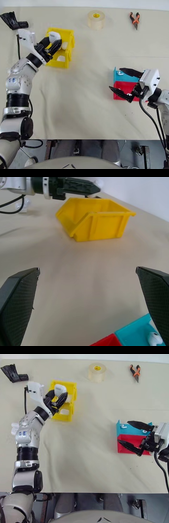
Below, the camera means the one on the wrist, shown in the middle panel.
**Quick one: depth of the spot at <23, 292>? Roughly is fine.**
about 0.07 m

**Give me the difference in range between the spot at <115, 302> and the spot at <116, 337>, the first being farther. Roughly is fine.**
about 0.08 m

**How far from the camera would you say the spot at <20, 329> is? Roughly is fine.**
about 0.07 m

**Between the spot at <116, 337> and the spot at <20, 329>, what's the distance? Roughly is fine.**
about 0.10 m

**How much further from the camera does the spot at <83, 235> appear to be than the spot at <13, 183>? Roughly is fine.**
about 0.07 m

